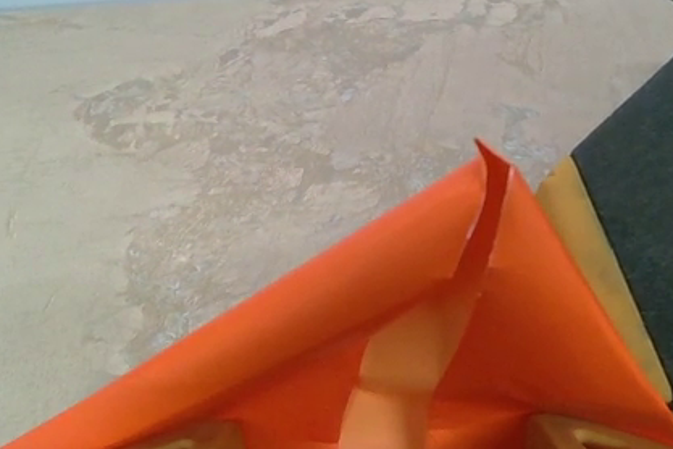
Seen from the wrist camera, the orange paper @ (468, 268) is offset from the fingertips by 1.2 cm to the right.
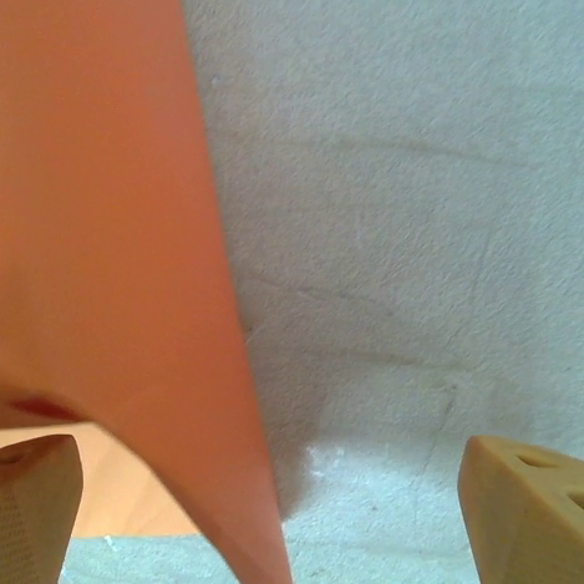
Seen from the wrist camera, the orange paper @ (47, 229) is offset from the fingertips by 5.0 cm to the left.
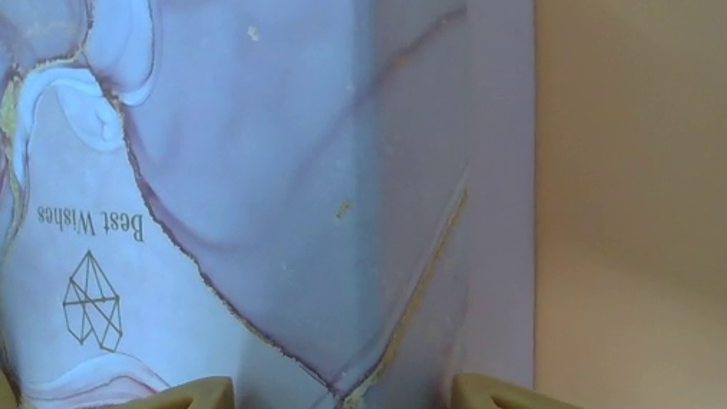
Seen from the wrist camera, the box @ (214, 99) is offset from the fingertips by 2.1 cm to the left.
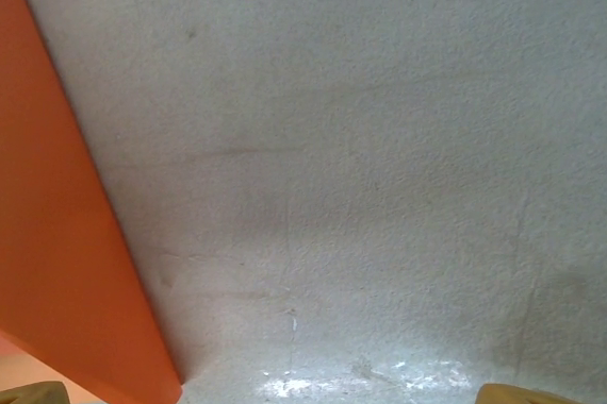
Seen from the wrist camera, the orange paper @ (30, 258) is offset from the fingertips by 6.6 cm to the left.
